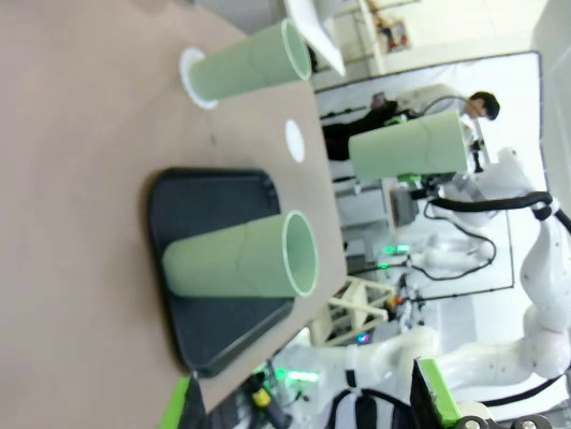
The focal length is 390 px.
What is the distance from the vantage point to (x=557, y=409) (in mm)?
3344

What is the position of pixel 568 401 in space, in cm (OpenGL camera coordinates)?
(333.1, -211.7, -331.7)

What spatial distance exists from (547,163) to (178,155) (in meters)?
4.614

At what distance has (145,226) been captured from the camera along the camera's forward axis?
0.418m

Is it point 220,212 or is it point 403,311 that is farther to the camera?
point 403,311

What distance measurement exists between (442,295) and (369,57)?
2156mm

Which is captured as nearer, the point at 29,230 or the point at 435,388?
the point at 435,388

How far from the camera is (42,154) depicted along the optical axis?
303 mm

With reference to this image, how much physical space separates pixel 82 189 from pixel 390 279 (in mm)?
2309

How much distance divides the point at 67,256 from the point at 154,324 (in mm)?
132

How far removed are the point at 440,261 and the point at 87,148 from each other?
2255 millimetres

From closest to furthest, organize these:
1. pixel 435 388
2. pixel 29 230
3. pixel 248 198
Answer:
pixel 435 388 → pixel 29 230 → pixel 248 198

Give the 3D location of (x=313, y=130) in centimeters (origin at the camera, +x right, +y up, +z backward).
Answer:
(7.7, 22.5, -103.3)

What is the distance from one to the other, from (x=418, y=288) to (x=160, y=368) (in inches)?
111.43

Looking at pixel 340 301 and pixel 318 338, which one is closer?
pixel 340 301

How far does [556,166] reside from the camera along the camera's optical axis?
3.703 m

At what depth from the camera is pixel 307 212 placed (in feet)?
2.891

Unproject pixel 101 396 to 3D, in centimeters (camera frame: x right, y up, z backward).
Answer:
(-17.4, -17.0, -31.4)

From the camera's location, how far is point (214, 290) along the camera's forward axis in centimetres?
40.5

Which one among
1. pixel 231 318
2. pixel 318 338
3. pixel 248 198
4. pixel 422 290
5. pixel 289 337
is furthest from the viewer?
pixel 422 290

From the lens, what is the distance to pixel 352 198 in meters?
2.737

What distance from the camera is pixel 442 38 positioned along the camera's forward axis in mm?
3744

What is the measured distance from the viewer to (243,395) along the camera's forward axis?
78.0 cm
